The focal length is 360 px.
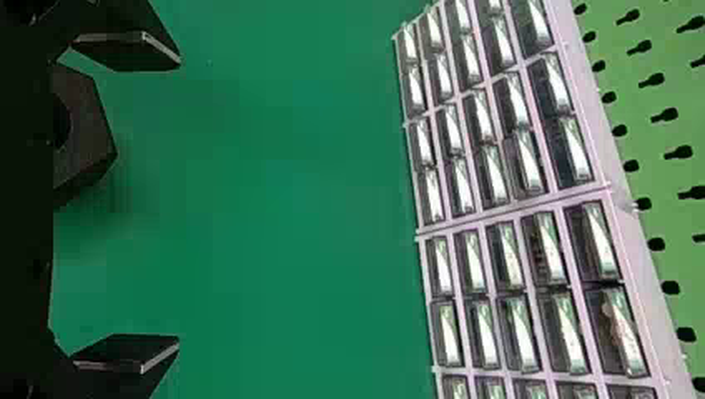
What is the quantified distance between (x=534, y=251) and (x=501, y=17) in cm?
28.5

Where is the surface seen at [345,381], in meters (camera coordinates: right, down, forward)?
(-0.009, 0.171, 0.342)

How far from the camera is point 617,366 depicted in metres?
0.305

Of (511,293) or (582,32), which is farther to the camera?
(582,32)

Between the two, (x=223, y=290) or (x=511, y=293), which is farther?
(x=511, y=293)

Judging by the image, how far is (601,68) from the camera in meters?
0.494

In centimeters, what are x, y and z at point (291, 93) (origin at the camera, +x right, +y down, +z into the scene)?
(-6.8, -11.9, 39.1)

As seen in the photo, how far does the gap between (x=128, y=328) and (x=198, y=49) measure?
240 millimetres

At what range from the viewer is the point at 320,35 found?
450mm

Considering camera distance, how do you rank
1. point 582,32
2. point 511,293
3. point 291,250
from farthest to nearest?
point 582,32, point 511,293, point 291,250

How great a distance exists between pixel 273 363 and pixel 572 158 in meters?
0.339

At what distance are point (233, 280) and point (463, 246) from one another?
0.867 ft

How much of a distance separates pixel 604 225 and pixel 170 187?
14.75 inches

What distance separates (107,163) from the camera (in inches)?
8.71

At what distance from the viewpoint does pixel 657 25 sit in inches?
17.60

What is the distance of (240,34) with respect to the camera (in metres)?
0.362

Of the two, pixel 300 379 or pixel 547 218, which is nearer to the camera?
pixel 300 379

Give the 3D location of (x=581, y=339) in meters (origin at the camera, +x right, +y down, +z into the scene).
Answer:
(0.206, 0.125, 0.323)

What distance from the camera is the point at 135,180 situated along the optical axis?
25.9cm

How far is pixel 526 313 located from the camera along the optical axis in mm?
358

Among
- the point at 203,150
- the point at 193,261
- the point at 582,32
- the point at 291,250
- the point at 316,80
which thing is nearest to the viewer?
the point at 193,261

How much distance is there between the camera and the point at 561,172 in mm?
364

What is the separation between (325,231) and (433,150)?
19.9 centimetres
